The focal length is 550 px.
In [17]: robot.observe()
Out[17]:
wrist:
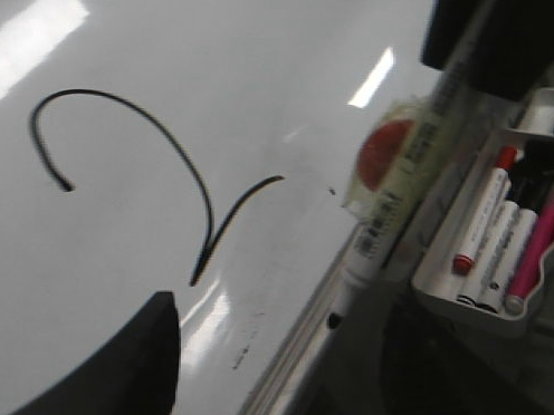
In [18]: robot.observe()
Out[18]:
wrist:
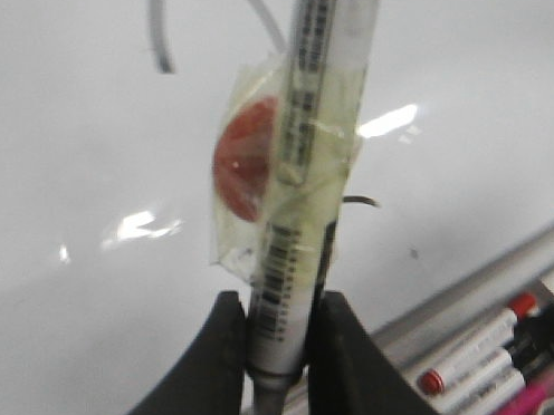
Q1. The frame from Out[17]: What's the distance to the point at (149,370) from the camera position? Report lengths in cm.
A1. 9.2 centimeters

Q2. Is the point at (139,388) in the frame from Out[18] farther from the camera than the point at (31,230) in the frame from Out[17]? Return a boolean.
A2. false

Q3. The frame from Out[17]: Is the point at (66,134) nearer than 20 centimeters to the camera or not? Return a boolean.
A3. false

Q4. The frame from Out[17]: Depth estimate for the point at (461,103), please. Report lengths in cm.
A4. 16.7 centimeters

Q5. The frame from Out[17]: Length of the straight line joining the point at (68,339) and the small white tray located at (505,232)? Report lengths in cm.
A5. 33.9 centimeters

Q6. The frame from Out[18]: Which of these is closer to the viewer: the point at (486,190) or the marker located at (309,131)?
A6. the marker located at (309,131)

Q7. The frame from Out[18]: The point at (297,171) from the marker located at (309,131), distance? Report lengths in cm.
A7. 0.7 centimeters

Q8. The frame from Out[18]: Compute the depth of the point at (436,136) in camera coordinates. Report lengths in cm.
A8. 25.1 centimeters

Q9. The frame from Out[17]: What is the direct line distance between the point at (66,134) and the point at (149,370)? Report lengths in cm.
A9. 19.0 centimeters

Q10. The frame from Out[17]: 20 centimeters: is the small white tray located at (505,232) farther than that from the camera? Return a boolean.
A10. true

